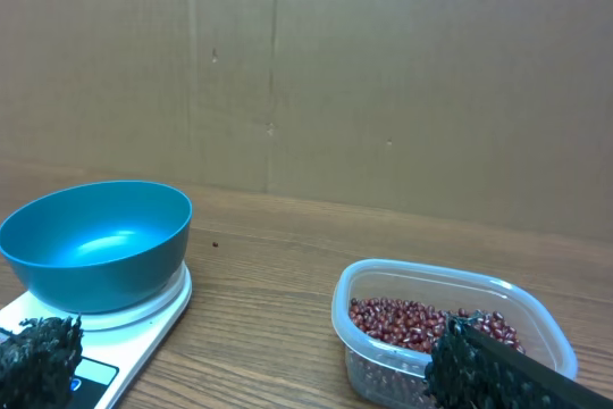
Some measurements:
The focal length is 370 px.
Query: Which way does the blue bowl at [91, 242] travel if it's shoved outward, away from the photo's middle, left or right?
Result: left
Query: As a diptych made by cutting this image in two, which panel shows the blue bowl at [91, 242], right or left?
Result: left
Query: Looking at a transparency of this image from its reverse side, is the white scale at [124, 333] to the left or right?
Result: right
